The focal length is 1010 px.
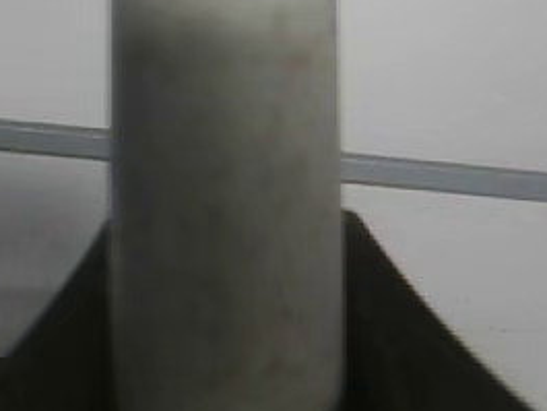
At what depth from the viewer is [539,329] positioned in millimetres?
281

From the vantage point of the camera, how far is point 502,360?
0.927 ft

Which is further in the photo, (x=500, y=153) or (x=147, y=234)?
(x=500, y=153)

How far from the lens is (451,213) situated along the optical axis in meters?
0.271

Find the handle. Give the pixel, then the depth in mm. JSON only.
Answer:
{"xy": [223, 149], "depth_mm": 72}

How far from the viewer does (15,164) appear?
258mm

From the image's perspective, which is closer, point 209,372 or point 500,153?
point 209,372

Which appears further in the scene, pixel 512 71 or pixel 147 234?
pixel 512 71

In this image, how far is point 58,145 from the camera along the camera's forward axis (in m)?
0.254

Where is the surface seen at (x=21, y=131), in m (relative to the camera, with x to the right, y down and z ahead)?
(-0.063, -0.018, 0.250)

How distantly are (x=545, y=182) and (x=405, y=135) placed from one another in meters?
0.041

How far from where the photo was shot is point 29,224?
26.2cm

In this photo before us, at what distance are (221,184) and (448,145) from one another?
195mm

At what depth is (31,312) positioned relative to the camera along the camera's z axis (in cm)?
26.8

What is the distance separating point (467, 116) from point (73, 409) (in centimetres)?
19.4

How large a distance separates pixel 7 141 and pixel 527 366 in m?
0.151

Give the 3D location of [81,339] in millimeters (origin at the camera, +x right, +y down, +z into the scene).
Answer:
(-17, 12, 91)

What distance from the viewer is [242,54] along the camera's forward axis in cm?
7.1
